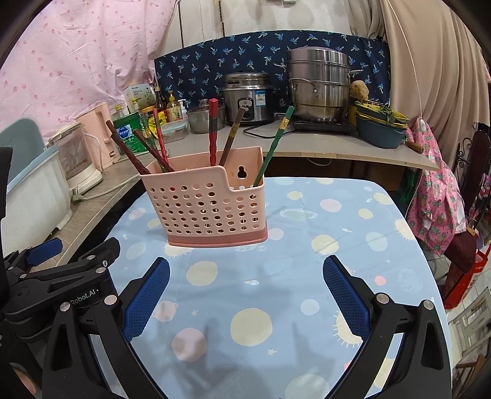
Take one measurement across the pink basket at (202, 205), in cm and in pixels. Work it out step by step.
Physical span ≈ 15.9 cm
Edge pixels: (200, 153), (211, 247)
Span in pixels = √((211 − 200)² + (247 − 153)²) = 95 px
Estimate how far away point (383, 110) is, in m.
0.495
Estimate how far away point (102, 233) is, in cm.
38.1
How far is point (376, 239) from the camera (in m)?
0.281
